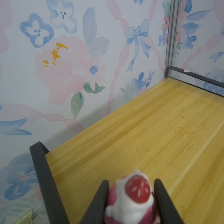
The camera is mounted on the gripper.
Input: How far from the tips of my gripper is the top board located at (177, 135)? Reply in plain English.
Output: Distance is 4.5 inches.
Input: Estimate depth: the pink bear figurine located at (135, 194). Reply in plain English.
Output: Roughly 2.5 inches from the viewpoint.
